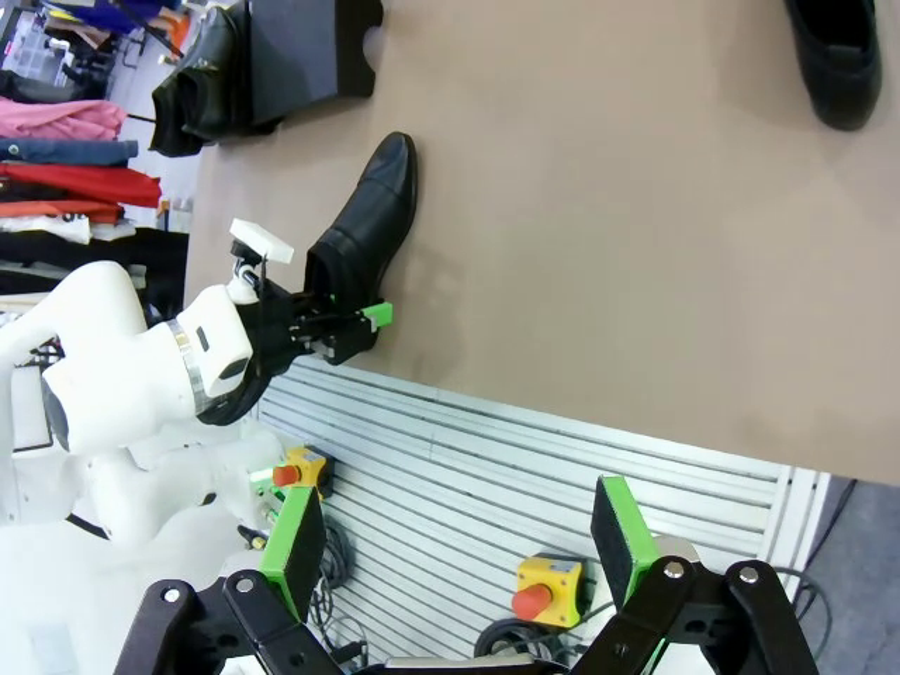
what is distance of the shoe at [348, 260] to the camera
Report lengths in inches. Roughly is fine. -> 21 in
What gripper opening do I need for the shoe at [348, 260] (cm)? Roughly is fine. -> 8 cm
